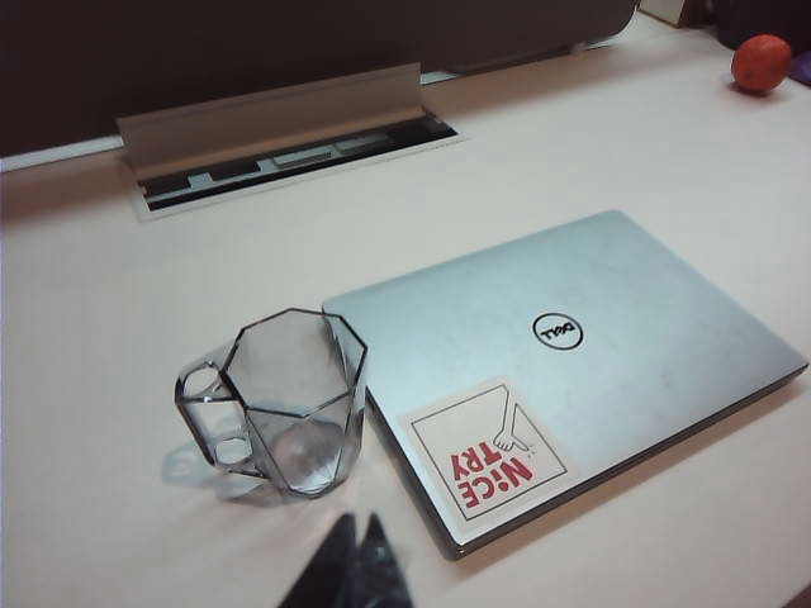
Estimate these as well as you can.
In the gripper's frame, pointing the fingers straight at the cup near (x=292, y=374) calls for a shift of 0.075 m to the left and 0.144 m down.
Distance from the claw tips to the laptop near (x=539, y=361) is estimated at 0.359 m.
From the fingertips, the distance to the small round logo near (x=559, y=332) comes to 0.387 m.
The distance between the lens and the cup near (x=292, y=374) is 0.379 m.
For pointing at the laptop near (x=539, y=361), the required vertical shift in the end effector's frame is down.
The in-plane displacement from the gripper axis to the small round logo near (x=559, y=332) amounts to 0.121 m to the right and 0.163 m down.
